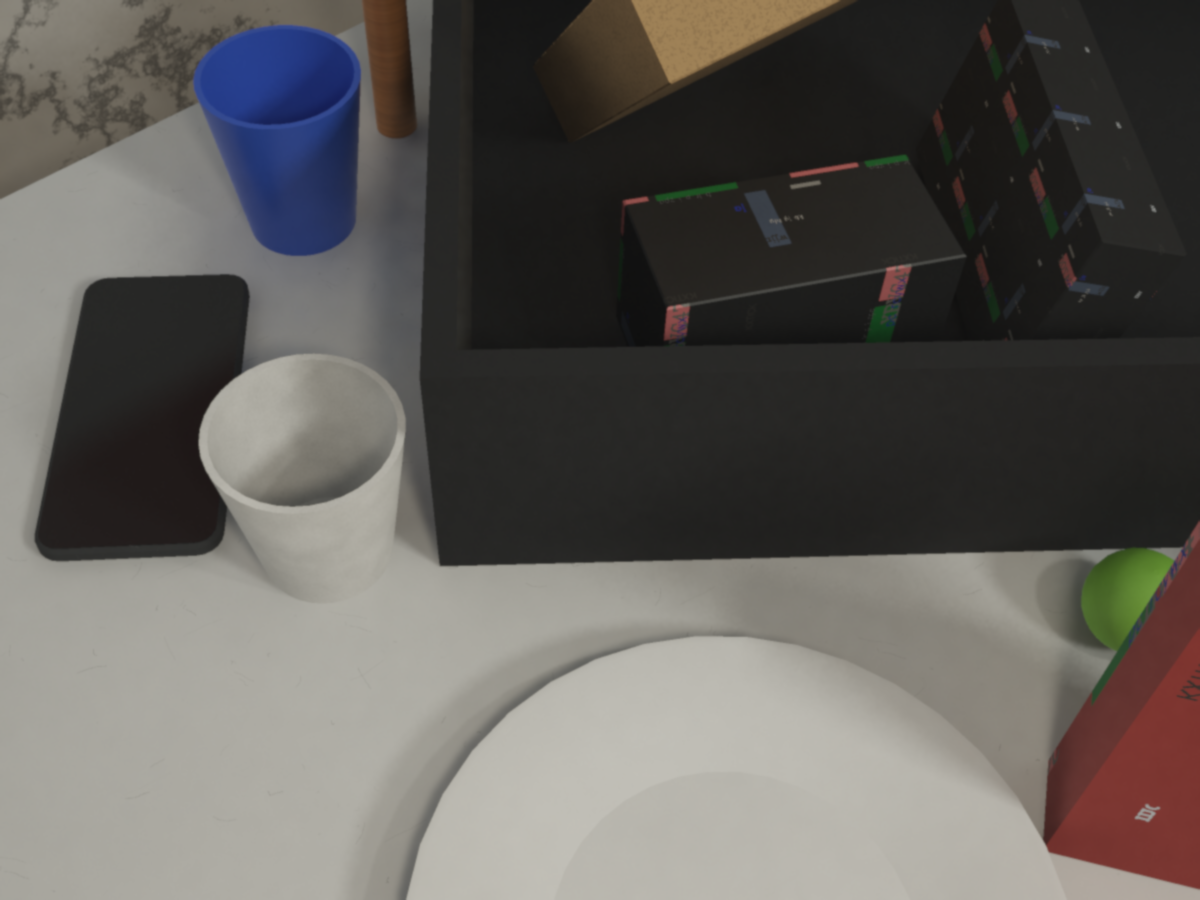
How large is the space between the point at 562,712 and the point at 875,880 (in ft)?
0.419

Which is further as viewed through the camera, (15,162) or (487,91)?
(15,162)

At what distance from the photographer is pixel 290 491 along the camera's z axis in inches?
23.47

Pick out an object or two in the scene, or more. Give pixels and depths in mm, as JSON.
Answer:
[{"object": "cup", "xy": [309, 459], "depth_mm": 590}, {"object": "phone", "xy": [142, 419], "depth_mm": 624}]

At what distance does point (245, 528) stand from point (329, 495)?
7.2 cm

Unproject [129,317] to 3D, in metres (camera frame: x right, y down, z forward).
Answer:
(-0.217, -0.061, 0.661)

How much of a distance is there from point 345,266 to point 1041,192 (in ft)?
1.067

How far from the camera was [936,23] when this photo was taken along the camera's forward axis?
0.827 m

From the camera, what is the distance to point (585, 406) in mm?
514

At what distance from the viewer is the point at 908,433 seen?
1.760 feet

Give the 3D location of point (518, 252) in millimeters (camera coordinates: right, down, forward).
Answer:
(-40, -97, 702)

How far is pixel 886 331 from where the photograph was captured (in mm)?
630

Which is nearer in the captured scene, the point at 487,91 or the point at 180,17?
the point at 487,91

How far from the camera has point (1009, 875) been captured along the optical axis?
502mm

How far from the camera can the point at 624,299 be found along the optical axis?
65.2cm

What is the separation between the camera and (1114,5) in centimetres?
84.3

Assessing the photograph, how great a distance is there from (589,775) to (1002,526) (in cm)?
20.1

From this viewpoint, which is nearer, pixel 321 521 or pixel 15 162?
pixel 321 521
